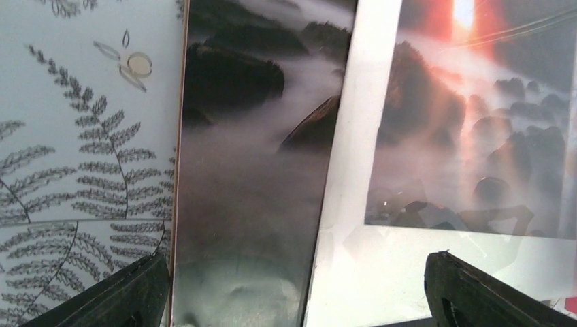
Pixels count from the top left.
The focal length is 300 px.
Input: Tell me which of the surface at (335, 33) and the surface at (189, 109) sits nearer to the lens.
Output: the surface at (189, 109)
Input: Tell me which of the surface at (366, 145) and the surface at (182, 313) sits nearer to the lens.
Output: the surface at (182, 313)
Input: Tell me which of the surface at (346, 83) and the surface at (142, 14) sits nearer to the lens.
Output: the surface at (142, 14)
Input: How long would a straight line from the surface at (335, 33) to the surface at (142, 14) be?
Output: 7.5 centimetres
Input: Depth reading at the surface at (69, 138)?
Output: 8.7 centimetres
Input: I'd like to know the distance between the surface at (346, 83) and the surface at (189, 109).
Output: 6.8 centimetres
